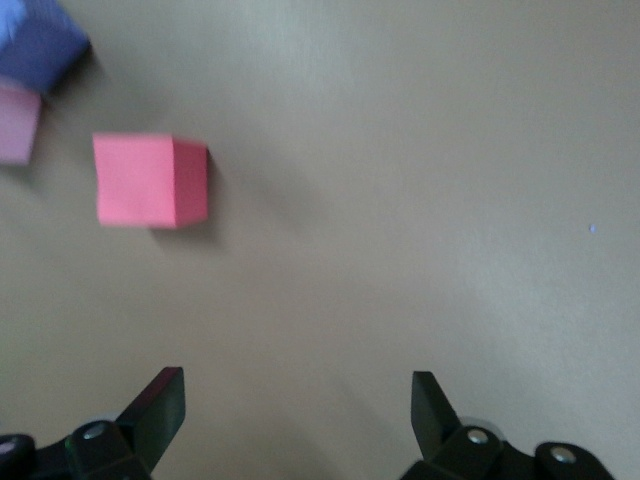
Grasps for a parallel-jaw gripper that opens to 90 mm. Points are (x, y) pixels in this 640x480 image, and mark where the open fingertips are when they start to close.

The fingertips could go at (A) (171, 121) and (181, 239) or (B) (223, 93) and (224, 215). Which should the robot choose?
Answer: A

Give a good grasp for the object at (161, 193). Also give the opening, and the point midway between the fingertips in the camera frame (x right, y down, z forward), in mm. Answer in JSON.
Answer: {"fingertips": [[150, 238], [154, 122]], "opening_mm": 90, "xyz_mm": [-133, -49, 300]}

